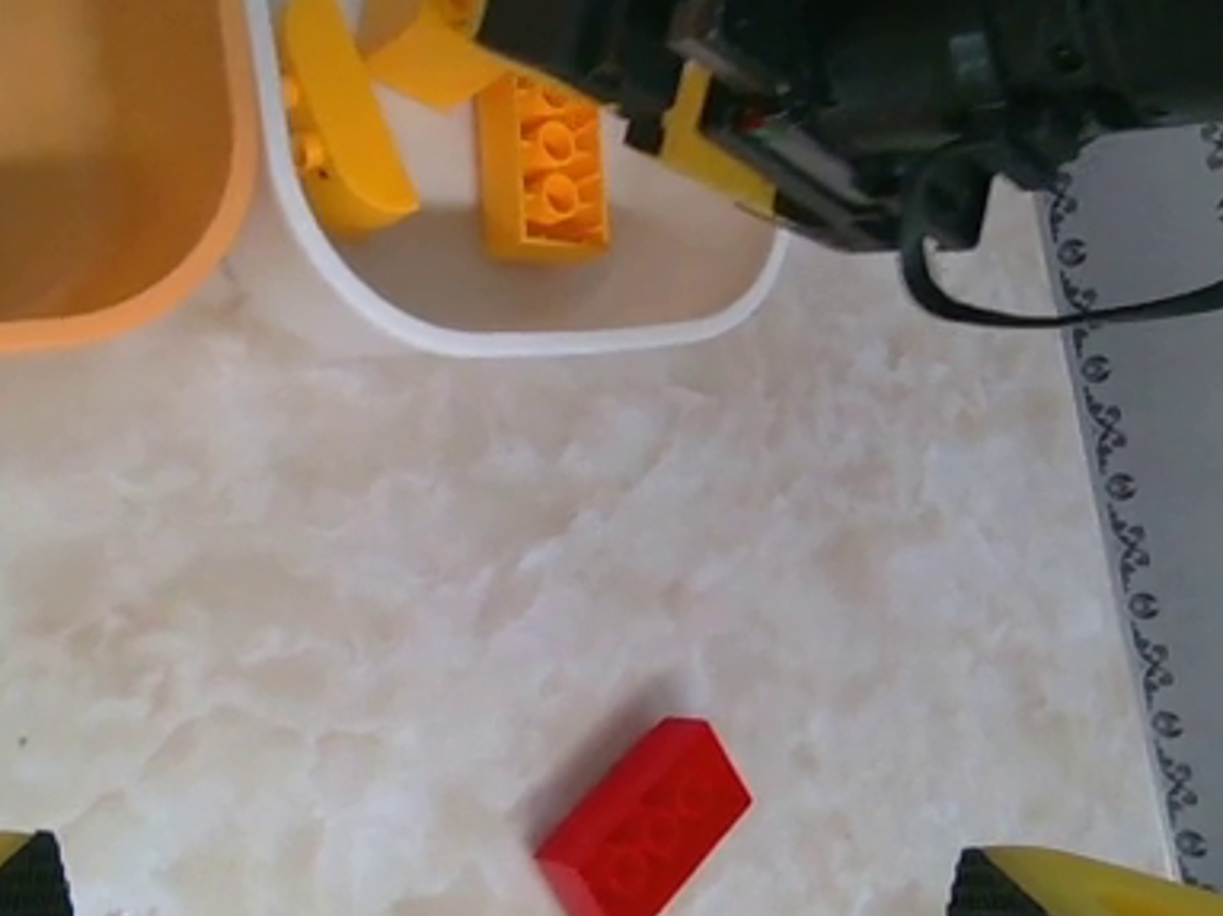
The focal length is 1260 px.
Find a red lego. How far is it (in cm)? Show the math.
Pixel: (672, 799)
Edges: (570, 913), (719, 747)
Size in pixels = √((719 − 570)² + (913 − 747)²) = 223 px
Physical size ≈ 6.5 cm
Depth = focal length × physical size / size in pixels = 1260 × 6.5 / 223 = 36.7 cm
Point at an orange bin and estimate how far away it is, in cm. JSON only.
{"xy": [62, 65], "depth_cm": 30.9}
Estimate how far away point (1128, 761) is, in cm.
53.3
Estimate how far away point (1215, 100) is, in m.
0.20
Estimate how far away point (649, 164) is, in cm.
38.7
